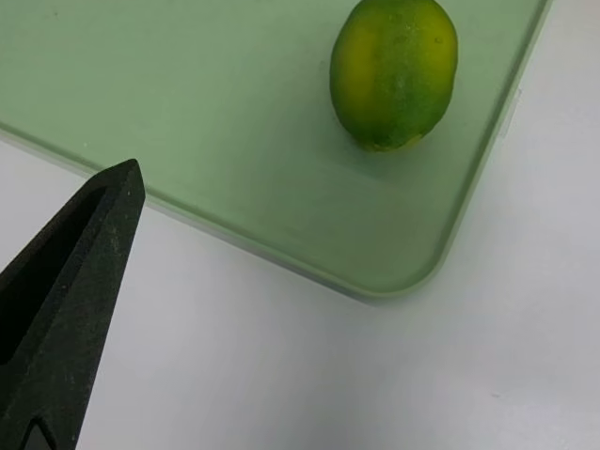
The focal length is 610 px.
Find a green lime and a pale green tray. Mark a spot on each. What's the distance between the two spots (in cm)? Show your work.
Green lime: at (394, 68), depth ≈ 28.4 cm
Pale green tray: at (165, 23), depth ≈ 38.3 cm
Gap across the image ≈ 14.1 cm
Depth gap = 38.3 - 28.4 = 9.9 cm
Straight-line distance = √(gap across the image² + depth gap²) = √(14.1² + 9.9²) = 17.2 cm
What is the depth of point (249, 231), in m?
0.340
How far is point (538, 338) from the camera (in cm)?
30.4
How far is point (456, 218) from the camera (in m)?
0.318
